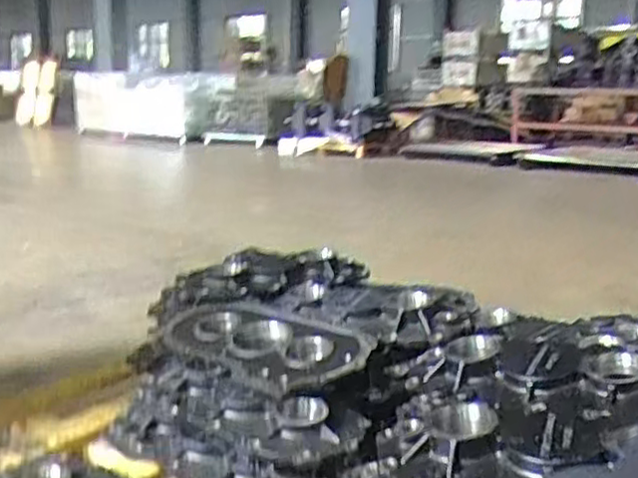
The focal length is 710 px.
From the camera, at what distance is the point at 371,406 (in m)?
1.119

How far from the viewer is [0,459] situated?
1.091 metres

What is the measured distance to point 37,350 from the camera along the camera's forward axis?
6.214 ft

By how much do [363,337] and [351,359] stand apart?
0.283ft

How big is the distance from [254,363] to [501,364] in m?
0.395

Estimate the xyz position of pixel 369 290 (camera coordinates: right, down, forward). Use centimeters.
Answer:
(10.0, 10.2, 140.6)

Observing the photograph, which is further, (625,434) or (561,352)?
(561,352)

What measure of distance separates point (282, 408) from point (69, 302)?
1.351 meters

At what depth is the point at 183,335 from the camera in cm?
128.7

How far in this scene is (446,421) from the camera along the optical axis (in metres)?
0.900

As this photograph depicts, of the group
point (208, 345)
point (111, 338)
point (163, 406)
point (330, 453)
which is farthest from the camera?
point (111, 338)

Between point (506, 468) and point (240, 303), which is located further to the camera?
point (240, 303)

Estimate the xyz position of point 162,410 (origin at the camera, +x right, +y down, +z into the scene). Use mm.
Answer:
(-252, 277, 1140)

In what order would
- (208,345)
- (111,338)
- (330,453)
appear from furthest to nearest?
(111,338), (208,345), (330,453)

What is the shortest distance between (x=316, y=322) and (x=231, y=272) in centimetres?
27.4

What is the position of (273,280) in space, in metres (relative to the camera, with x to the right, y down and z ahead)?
(-0.092, 0.084, 1.443)

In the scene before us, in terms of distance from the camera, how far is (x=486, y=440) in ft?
2.756

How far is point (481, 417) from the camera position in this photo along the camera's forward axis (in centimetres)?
90.9

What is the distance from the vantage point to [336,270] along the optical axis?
4.986 feet

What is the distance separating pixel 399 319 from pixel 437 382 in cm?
20.1

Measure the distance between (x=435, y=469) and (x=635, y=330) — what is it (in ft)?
1.820

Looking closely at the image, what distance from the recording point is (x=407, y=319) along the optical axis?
1.267 metres
